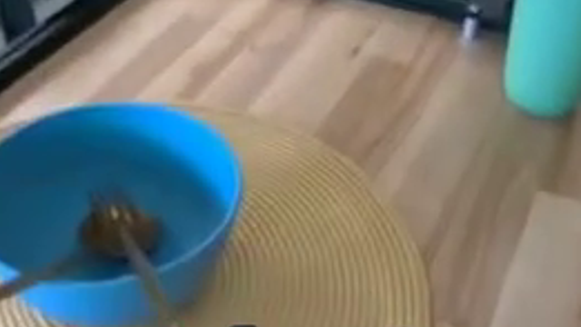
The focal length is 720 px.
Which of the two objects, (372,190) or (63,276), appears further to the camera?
(372,190)

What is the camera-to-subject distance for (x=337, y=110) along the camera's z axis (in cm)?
59.9

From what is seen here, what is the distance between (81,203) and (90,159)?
0.096 feet

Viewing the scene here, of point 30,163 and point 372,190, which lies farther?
point 372,190

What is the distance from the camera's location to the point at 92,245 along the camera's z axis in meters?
0.430

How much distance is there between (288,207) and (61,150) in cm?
15.5

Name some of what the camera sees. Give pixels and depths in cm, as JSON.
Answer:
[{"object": "green cup", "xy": [573, 16], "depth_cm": 52.9}, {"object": "bowl", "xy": [38, 192], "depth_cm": 44.2}]

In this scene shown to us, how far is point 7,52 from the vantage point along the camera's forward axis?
62.2 centimetres

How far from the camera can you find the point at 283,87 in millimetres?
623

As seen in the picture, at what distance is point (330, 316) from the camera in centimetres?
42.6

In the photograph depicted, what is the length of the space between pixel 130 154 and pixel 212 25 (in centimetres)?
26.9

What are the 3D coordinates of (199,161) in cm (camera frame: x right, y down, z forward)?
(-5.7, -0.1, 44.7)

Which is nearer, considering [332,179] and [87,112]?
[87,112]

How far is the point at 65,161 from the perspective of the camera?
0.453 m

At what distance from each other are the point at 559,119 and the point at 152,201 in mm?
346

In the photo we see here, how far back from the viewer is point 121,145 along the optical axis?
46.2 centimetres

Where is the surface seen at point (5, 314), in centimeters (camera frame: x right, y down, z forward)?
(-16.9, 9.0, 41.5)

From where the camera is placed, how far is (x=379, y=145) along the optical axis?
22.27 inches
